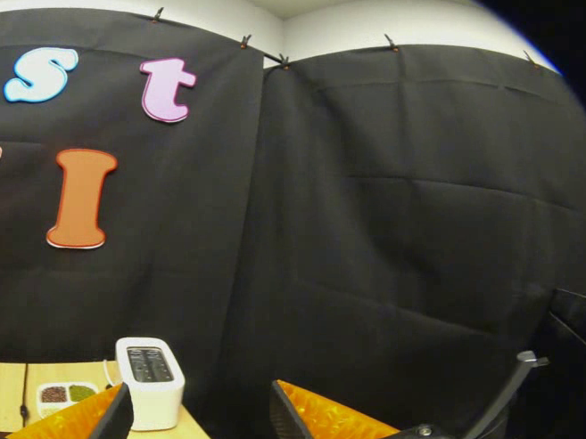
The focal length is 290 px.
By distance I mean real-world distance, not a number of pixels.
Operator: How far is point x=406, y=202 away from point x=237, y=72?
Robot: ~0.684m
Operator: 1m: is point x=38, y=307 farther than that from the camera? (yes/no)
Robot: No
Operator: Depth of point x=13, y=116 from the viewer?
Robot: ~0.379m
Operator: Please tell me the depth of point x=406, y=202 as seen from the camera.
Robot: ~0.654m
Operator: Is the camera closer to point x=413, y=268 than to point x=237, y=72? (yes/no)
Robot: Yes
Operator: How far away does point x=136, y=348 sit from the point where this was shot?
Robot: ~0.478m
